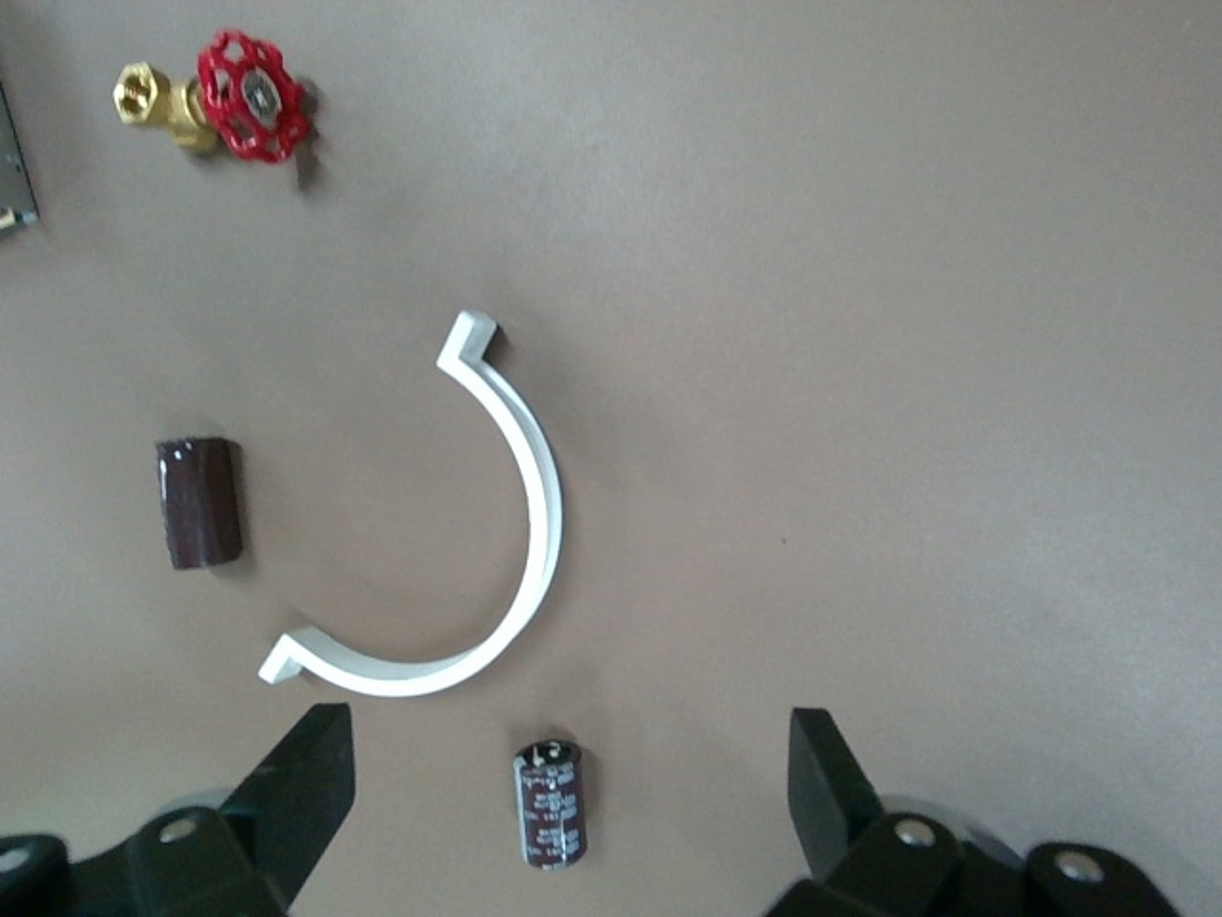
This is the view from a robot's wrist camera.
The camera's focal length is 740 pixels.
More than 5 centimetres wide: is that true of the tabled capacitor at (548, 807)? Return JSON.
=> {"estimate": false}
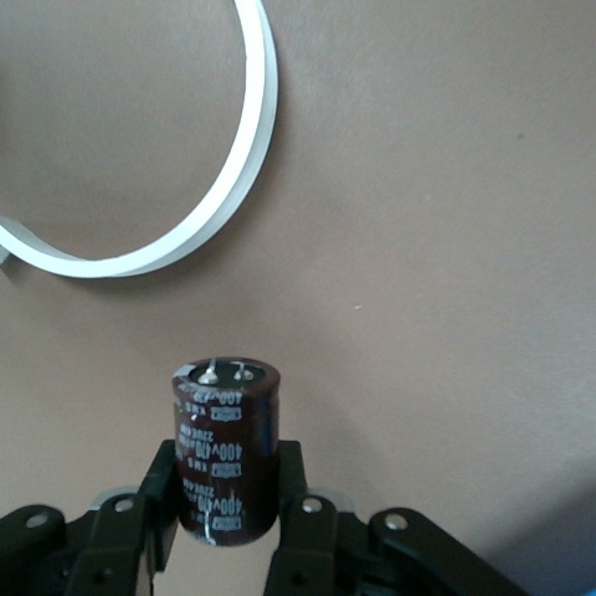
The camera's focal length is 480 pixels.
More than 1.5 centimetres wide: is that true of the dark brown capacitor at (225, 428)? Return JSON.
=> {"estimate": true}
